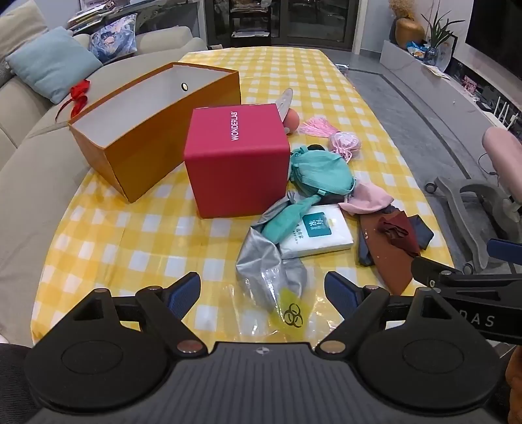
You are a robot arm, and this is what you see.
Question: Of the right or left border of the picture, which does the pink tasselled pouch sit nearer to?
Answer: Right

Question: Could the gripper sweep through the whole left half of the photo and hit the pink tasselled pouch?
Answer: No

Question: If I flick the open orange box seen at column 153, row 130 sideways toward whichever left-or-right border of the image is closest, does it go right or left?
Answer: Left

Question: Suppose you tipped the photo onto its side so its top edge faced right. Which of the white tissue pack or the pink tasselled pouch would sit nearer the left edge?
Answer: The white tissue pack

